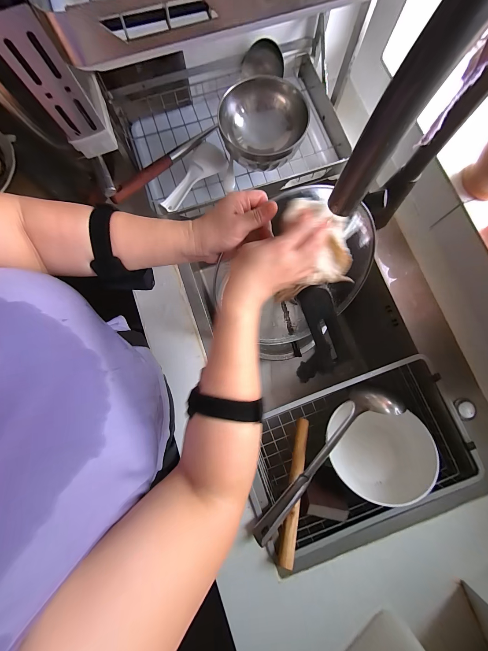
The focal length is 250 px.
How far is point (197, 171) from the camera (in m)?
0.459
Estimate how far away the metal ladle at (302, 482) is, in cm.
46.3
